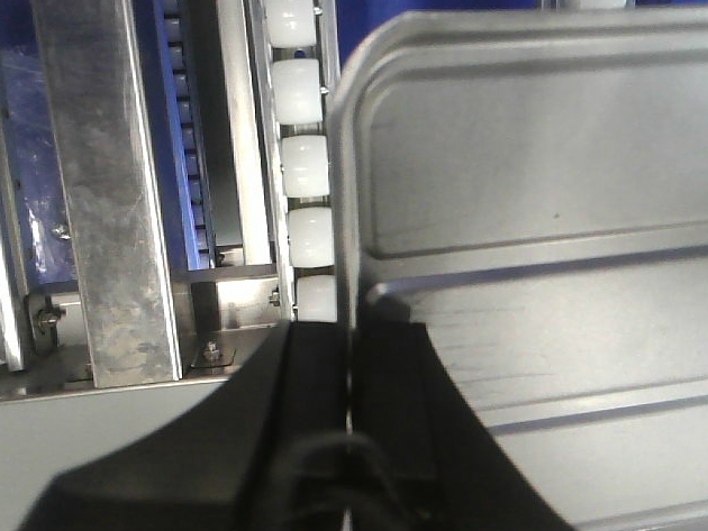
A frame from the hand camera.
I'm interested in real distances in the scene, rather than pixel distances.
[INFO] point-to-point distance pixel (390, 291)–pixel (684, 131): 0.071 m
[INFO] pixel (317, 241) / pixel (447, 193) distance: 0.148 m
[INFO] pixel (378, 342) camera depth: 0.102 m
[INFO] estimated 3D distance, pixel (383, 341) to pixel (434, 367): 0.011 m
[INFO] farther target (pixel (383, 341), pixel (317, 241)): pixel (317, 241)
